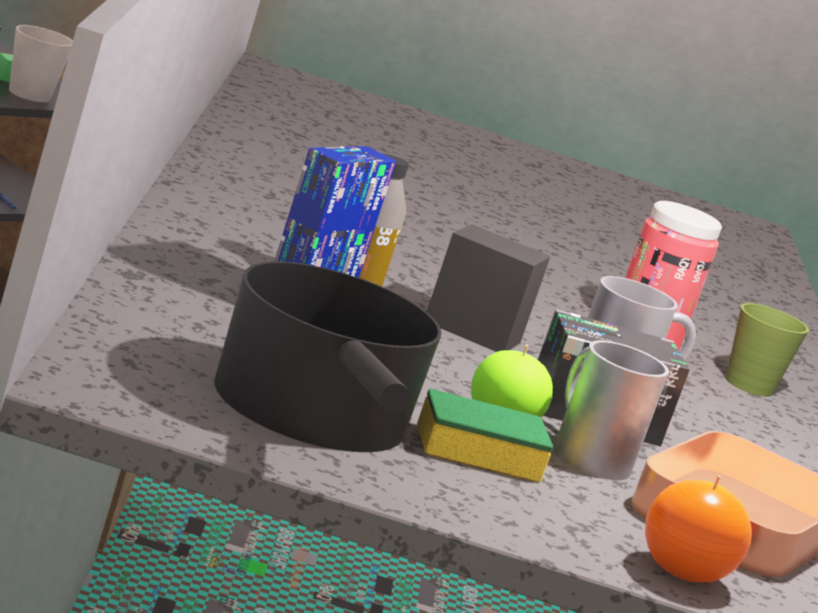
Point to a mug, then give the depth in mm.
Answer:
(608, 409), 1935 mm

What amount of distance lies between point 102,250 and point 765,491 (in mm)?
639

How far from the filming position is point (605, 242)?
272.9 centimetres

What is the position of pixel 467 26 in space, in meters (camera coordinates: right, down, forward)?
(0.111, -0.533, 4.337)

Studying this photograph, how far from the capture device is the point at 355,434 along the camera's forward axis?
1.825 meters

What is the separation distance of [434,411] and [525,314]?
13.88 inches

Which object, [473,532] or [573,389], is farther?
[573,389]

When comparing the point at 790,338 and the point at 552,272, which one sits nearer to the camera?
the point at 790,338

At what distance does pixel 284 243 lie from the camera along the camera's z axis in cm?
207.1

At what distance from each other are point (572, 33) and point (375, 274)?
2263 millimetres

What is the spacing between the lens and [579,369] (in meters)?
2.021

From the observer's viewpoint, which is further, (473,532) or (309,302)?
(309,302)

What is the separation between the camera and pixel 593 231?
2.762 meters

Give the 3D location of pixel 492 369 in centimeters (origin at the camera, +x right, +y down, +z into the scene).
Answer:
(7.3, 5.4, 197.1)

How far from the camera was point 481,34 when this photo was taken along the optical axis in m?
4.342

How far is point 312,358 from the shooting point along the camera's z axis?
5.891 feet

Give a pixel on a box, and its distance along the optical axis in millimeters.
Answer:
[336, 208], 2055 millimeters

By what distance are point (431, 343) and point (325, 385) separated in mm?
98

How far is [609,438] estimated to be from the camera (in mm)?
1942
